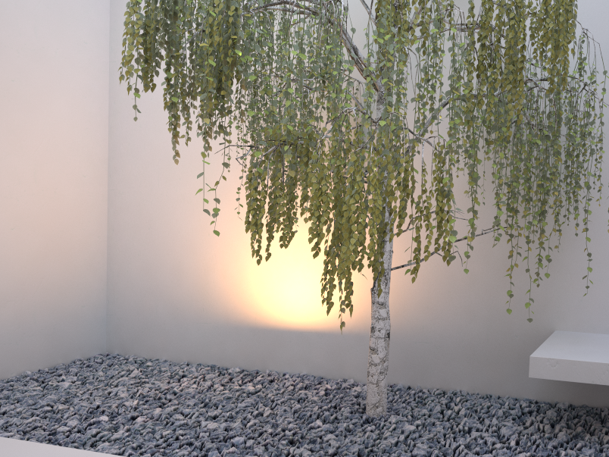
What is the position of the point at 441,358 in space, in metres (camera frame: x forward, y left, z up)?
(3.74, -0.80, -0.78)

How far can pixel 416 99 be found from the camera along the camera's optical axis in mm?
2356

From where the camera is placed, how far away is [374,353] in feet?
10.9

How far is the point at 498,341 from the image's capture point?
3551 mm

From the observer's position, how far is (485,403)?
11.2ft

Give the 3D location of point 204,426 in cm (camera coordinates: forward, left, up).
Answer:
(335, 45, -96)

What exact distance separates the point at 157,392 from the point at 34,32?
2.34m

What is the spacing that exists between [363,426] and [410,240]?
3.76ft

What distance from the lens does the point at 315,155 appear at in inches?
94.4

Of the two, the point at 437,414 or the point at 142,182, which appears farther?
the point at 142,182

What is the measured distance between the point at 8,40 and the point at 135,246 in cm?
143

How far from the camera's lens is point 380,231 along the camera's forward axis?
2.46 m

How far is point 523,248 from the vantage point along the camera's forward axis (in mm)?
3467

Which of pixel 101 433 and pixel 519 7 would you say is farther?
pixel 101 433

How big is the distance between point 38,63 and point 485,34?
3093mm

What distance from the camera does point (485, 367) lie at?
3.59 metres

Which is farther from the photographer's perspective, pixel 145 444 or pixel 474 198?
pixel 145 444

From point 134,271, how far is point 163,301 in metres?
0.32

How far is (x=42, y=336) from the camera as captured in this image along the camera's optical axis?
4680 mm

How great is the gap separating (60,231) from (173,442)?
2.09 meters

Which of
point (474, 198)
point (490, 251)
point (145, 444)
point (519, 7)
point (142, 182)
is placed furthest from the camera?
point (142, 182)

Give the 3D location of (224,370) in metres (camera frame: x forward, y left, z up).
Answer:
(4.48, 0.49, -0.93)

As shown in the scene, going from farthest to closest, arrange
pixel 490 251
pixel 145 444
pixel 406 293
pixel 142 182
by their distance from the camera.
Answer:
pixel 142 182
pixel 406 293
pixel 490 251
pixel 145 444
